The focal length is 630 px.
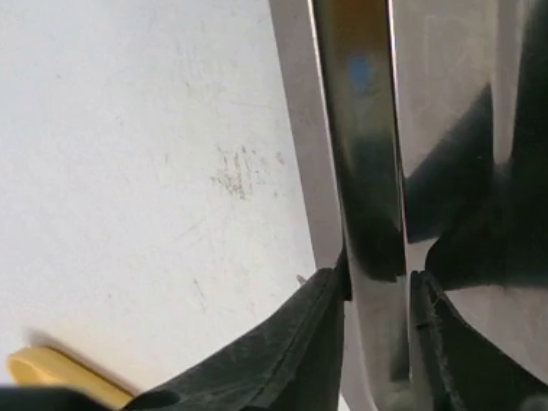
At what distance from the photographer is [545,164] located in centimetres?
10.9

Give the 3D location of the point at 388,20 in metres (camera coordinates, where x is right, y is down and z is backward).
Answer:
(0.021, -0.034, -0.115)

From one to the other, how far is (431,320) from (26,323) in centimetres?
30.2

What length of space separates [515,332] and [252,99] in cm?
8.2

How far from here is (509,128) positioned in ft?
0.360

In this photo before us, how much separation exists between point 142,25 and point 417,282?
0.303 feet

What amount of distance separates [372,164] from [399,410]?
0.248 ft

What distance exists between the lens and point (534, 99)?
10.3 cm

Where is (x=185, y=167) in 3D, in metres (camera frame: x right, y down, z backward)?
(-0.024, -0.011, -0.185)

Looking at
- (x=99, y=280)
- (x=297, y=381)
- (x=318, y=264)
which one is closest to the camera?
(x=297, y=381)

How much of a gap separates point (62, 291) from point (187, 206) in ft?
0.420

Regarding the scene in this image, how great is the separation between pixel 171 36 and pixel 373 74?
0.058 meters

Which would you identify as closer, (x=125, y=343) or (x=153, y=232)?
(x=153, y=232)

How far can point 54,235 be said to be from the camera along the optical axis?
0.270 meters

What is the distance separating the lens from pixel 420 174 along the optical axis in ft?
0.425

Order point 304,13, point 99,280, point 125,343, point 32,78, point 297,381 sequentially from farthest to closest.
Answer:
point 125,343 → point 99,280 → point 32,78 → point 304,13 → point 297,381

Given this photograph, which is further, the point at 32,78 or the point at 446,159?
the point at 32,78

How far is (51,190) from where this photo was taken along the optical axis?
248mm

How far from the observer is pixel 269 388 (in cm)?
8.0

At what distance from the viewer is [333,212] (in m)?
0.143

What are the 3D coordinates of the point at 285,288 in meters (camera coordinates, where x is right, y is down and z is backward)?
(0.004, 0.025, -0.189)

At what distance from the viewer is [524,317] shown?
13.2 cm
